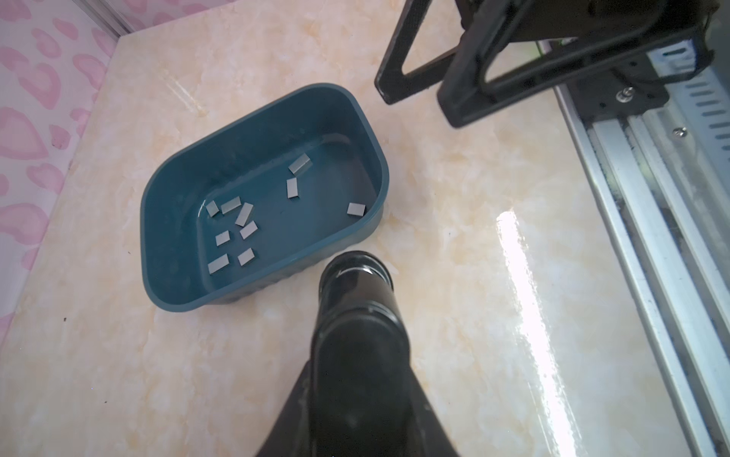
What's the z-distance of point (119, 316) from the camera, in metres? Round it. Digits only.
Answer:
0.31
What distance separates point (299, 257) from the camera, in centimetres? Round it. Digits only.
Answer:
21
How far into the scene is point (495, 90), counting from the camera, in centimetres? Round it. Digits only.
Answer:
9
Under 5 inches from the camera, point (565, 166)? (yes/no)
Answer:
no
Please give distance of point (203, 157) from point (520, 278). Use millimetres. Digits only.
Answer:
345
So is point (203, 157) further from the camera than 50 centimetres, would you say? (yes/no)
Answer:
no
